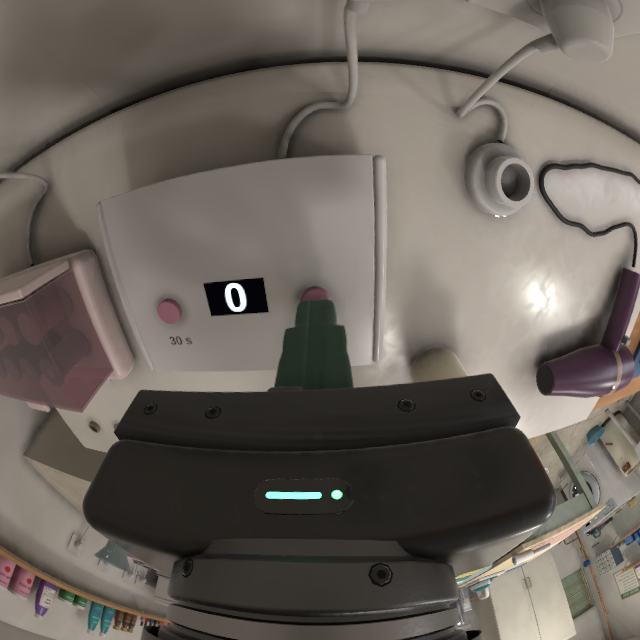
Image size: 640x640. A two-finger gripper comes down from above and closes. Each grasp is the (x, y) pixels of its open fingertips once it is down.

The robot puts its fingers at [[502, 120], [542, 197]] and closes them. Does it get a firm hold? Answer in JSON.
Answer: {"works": false, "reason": "slips"}

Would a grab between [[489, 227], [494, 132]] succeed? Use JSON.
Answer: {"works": true}

